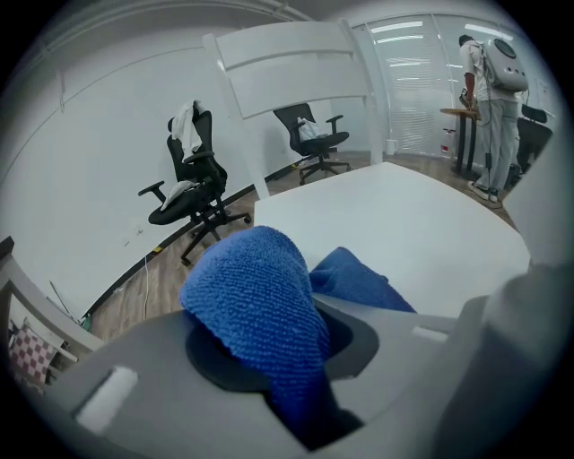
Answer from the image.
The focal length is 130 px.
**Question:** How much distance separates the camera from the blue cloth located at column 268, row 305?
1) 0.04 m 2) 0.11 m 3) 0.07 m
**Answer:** 3

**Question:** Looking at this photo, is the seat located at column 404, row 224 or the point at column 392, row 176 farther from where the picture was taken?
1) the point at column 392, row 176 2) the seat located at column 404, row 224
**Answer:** 1

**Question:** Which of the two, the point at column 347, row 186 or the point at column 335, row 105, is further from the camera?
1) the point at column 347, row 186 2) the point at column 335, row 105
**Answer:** 2

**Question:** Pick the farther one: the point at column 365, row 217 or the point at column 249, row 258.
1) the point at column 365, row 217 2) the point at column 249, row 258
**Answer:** 1

